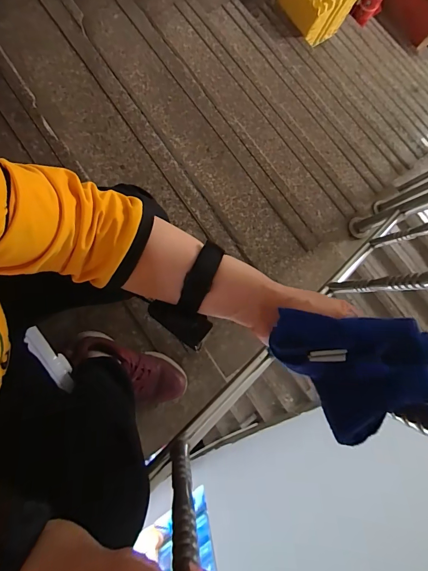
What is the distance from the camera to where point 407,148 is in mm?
2067

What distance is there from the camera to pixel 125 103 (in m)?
0.99

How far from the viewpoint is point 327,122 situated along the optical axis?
1.65 meters

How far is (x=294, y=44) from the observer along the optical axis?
191.6cm

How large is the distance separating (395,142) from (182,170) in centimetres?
164.2

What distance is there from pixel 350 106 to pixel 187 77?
1193mm

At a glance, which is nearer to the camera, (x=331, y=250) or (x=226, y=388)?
(x=226, y=388)

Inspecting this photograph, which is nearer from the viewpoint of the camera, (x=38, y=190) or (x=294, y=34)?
(x=38, y=190)

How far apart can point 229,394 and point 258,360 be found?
3.43 inches

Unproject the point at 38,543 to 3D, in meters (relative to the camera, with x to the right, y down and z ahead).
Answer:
(-0.141, 0.201, 0.283)

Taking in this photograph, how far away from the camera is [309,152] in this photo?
4.758 ft

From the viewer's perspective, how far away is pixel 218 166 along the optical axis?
1185 mm

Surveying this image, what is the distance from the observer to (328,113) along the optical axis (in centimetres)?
169.1

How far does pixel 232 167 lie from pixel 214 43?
73.5 cm

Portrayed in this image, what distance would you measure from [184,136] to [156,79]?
0.27 m

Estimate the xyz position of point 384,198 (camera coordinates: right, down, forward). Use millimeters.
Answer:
(806, -430, 1646)

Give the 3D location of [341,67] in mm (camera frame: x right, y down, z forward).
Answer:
(837, -1453, 2132)

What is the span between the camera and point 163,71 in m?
1.19

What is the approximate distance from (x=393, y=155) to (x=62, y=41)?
1.79 meters

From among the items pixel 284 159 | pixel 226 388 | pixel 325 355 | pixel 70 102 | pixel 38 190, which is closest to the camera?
pixel 38 190

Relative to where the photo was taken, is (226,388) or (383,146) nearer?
(226,388)

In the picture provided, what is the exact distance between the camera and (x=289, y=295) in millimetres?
325

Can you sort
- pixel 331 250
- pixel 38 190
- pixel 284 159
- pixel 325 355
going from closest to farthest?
1. pixel 38 190
2. pixel 325 355
3. pixel 331 250
4. pixel 284 159
